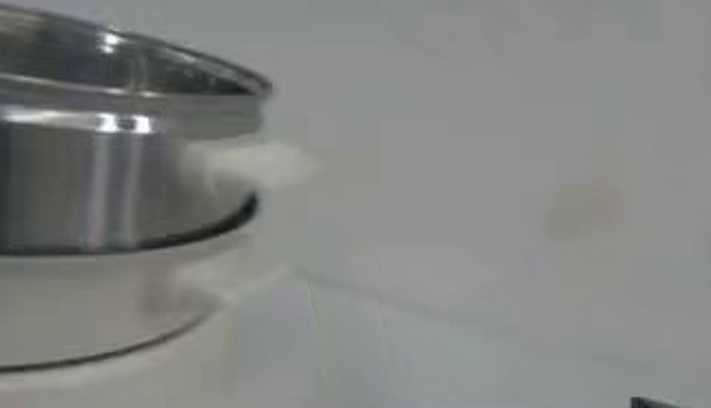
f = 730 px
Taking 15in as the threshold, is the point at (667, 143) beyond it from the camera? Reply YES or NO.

YES.

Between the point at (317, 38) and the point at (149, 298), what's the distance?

Roughly 16.0in.

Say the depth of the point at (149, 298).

Roughly 14.4in.

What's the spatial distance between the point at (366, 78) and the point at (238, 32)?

Roughly 5.3in.

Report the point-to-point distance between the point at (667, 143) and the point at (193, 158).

Roughly 18.0in.

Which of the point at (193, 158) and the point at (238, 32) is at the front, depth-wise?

The point at (193, 158).

